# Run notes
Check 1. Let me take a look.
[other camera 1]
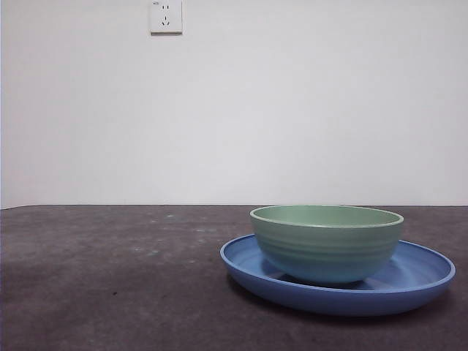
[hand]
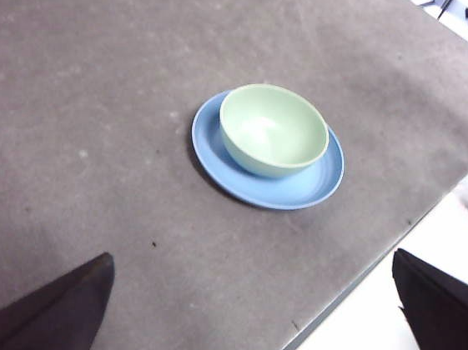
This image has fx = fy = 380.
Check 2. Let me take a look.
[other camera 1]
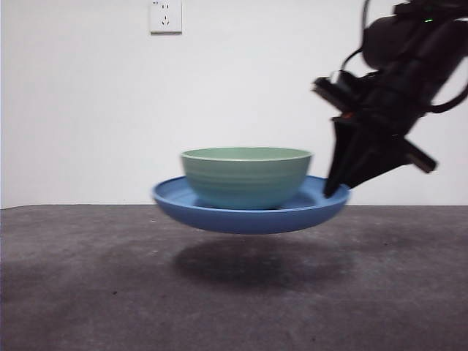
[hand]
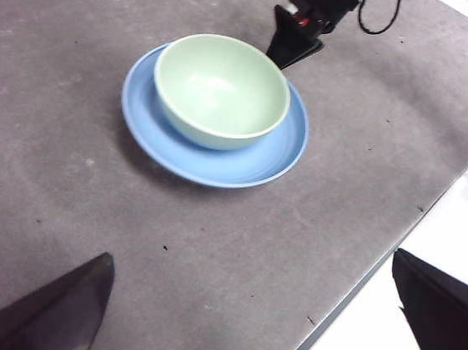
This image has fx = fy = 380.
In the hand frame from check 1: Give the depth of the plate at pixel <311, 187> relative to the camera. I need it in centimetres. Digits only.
47.3
